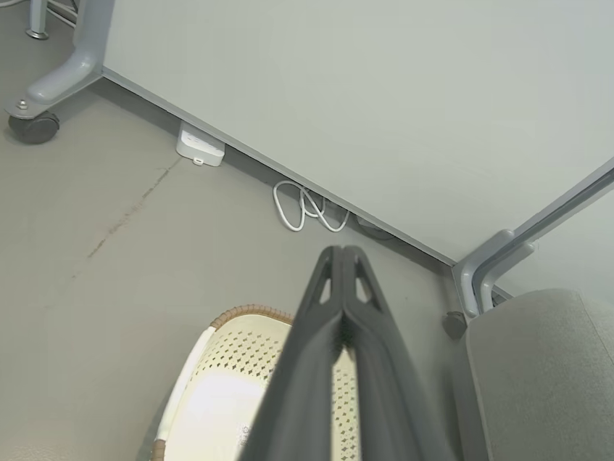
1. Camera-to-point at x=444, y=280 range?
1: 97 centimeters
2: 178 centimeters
1: 97 centimeters
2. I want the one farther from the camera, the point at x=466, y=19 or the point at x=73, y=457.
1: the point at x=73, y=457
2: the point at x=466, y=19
2: the point at x=466, y=19
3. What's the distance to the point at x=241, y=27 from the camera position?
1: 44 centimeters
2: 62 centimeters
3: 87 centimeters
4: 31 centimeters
2: 62 centimeters
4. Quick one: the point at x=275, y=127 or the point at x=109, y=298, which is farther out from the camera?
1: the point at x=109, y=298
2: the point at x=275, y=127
2: the point at x=275, y=127
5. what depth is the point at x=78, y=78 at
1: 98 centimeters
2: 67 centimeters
2: 67 centimeters
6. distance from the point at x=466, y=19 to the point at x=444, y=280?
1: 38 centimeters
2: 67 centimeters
2: 67 centimeters
